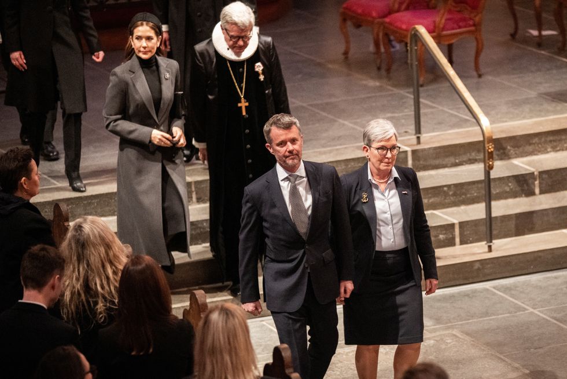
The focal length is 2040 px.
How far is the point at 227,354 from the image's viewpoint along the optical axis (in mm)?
7004

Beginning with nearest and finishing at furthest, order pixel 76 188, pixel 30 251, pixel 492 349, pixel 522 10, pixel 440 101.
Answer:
1. pixel 30 251
2. pixel 492 349
3. pixel 76 188
4. pixel 440 101
5. pixel 522 10

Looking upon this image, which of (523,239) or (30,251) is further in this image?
(523,239)

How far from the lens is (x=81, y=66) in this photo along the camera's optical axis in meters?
13.7

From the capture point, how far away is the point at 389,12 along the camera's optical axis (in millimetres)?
19766

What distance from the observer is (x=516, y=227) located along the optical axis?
1452cm

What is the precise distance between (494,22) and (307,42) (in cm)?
230

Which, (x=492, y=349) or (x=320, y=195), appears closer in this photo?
(x=320, y=195)

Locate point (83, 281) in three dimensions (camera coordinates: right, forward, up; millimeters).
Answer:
(-828, 8445, -382)

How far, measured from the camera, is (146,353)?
752cm

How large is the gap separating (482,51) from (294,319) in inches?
464

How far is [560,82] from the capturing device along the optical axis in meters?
18.4

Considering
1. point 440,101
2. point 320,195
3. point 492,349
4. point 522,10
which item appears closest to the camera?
point 320,195

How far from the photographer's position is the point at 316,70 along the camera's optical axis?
2028cm

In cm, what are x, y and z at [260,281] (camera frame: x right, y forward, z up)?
(-15, 1334, -60)

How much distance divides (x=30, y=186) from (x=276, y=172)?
3.81 ft

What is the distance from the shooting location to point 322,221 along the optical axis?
31.2 ft

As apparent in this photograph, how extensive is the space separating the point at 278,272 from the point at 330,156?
5292mm

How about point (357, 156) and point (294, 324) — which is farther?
point (357, 156)

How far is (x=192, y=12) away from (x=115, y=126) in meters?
2.52

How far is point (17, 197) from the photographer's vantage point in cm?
937

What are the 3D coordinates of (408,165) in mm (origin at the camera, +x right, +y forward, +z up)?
(925, 15055, 177)

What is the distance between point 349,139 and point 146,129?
4621mm
